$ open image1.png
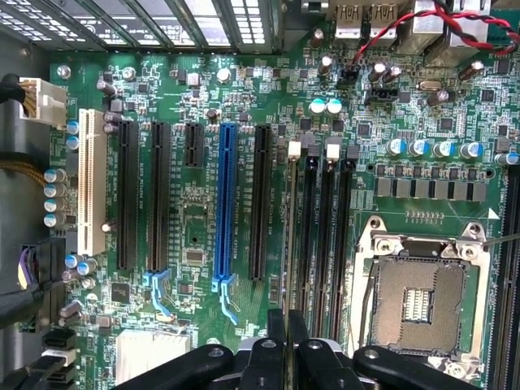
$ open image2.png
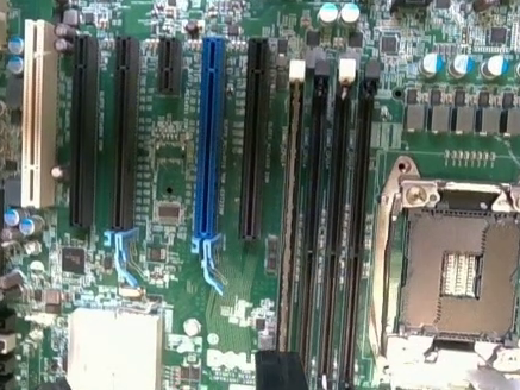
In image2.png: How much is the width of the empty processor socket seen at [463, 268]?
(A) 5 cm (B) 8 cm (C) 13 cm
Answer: (A) 5 cm
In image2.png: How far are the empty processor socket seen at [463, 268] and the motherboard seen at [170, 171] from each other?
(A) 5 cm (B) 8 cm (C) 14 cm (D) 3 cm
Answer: (C) 14 cm
